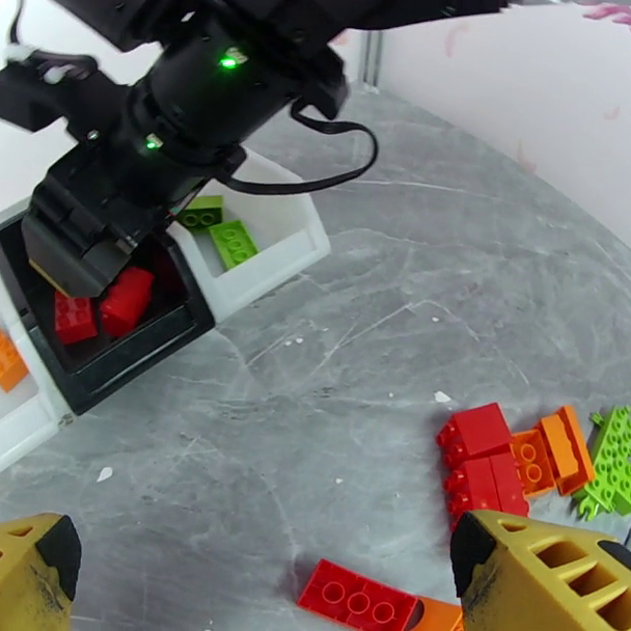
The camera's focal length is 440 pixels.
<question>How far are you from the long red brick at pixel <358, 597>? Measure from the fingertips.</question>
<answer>roughly 6.3 in</answer>
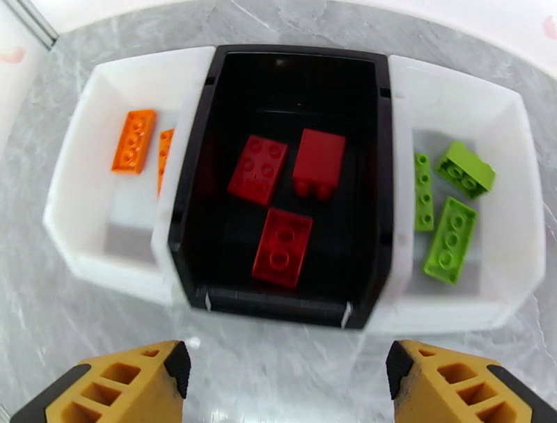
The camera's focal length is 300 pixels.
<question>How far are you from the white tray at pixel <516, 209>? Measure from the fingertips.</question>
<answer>roughly 7.5 in</answer>
